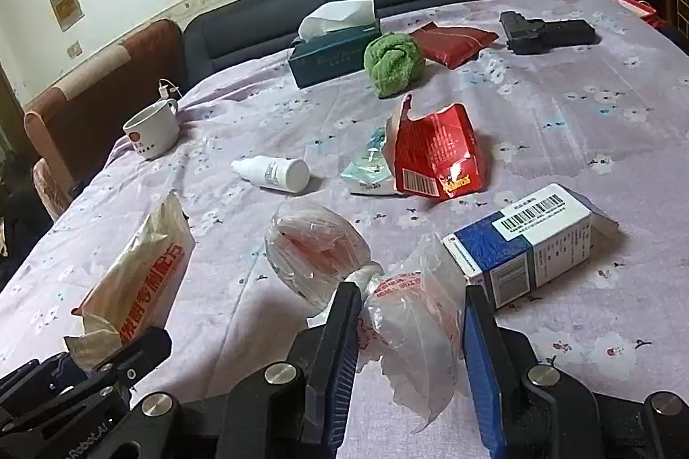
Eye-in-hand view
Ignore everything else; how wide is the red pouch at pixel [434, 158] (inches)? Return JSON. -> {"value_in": 2.7}
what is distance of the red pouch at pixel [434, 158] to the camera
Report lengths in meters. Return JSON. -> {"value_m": 0.314}
